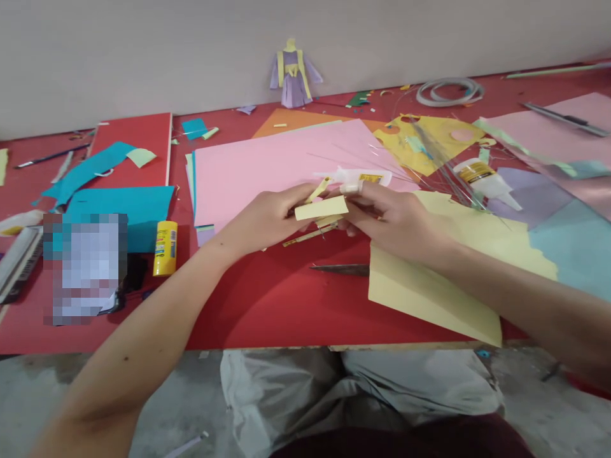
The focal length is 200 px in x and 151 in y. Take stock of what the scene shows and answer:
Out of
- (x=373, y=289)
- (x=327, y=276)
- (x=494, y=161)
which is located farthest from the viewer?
(x=494, y=161)

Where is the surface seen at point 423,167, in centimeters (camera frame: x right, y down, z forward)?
(17.2, -12.1, 31.8)

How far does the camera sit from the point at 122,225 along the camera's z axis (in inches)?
9.22

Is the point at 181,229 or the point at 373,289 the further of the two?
the point at 181,229

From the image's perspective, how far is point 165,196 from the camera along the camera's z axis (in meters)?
0.295

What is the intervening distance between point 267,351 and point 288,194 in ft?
1.144

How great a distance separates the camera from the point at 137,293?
227 millimetres

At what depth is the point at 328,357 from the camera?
1.217 feet

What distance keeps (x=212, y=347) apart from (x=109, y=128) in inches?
21.74

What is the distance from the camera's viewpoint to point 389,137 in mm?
347

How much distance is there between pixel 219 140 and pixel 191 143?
0.057 metres

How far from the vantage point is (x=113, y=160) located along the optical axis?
316mm

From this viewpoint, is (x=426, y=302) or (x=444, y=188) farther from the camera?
(x=444, y=188)

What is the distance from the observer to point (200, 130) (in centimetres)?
36.6

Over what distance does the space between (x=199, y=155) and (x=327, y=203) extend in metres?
0.298

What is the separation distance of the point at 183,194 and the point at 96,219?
120 millimetres

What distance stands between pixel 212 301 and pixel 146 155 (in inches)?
14.00

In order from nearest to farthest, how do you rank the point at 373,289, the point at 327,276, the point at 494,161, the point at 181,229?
the point at 373,289 < the point at 327,276 < the point at 181,229 < the point at 494,161

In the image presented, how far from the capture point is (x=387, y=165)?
317 mm

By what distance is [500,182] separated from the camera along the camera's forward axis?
282 mm

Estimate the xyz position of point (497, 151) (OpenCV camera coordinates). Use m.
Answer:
(0.279, -0.151, 0.329)

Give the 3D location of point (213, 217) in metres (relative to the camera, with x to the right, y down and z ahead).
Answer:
(-0.135, -0.023, 0.276)
